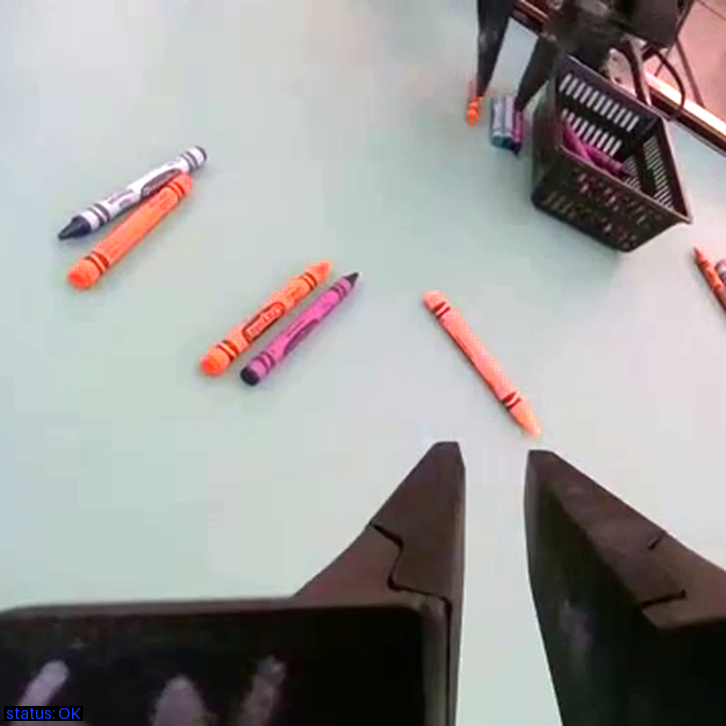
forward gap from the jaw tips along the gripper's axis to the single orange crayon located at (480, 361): 21.5 cm
